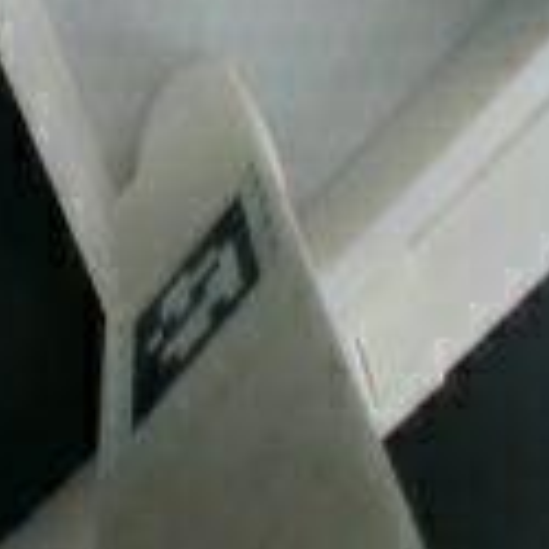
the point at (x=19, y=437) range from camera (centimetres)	18.0
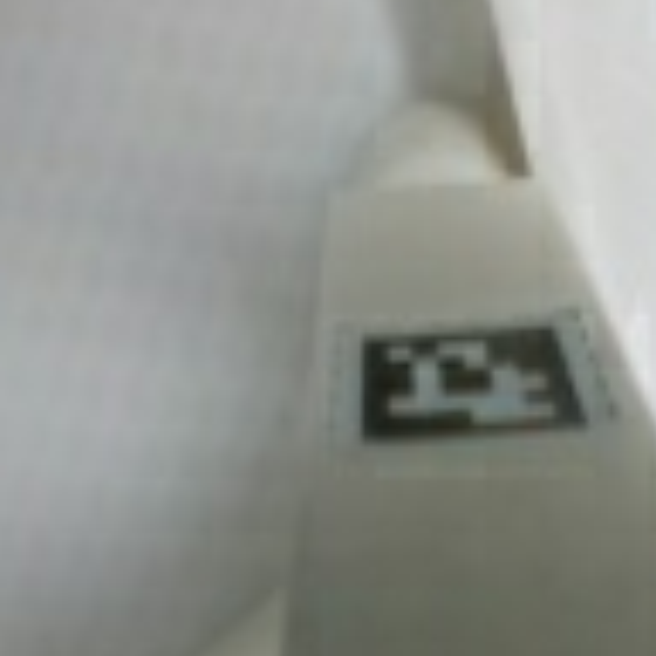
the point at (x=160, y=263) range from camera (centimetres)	19.4
